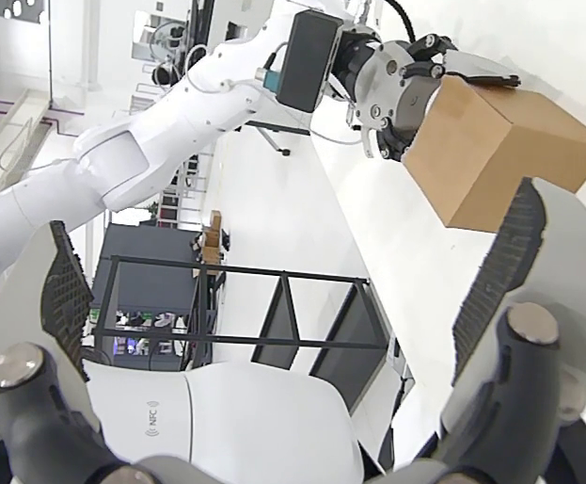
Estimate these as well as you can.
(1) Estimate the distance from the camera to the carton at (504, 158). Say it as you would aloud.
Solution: Two hundred sixty-seven millimetres.
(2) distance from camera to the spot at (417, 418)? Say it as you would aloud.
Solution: One thousand thirteen millimetres.
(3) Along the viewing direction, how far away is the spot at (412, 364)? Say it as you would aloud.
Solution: Four hundred sixty-one millimetres.
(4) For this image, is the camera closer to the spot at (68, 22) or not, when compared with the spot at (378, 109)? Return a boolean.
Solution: False
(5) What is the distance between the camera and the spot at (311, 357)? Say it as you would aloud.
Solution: Two thousand two hundred ninety-five millimetres.
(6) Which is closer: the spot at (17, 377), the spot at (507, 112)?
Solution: The spot at (17, 377).
